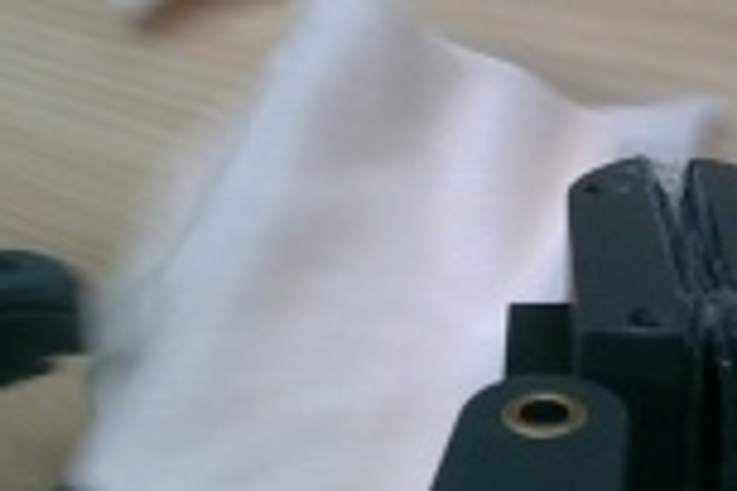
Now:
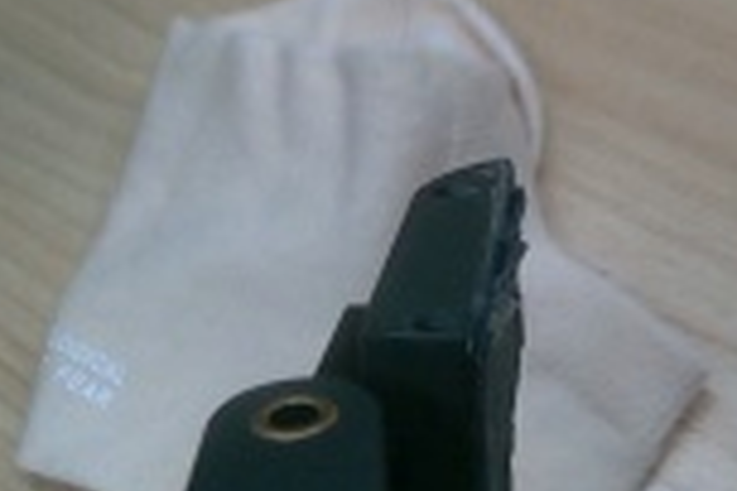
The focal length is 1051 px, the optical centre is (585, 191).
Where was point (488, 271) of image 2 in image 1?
on the gripper
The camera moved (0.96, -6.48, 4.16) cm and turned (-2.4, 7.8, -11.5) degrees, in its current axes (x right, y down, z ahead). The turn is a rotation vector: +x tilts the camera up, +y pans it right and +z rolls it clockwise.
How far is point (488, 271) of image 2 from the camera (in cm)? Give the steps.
Same point in image 1: it moves with the camera, so can't triangulate
Depth: about 8.4 cm
